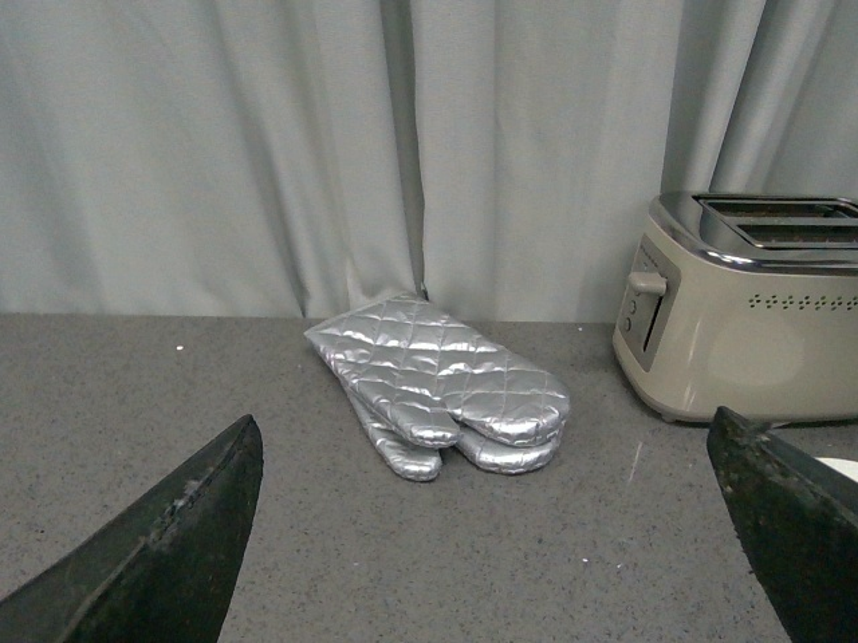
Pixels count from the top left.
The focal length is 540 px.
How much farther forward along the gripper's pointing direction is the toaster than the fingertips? 308 mm
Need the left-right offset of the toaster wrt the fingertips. 248 mm to the right
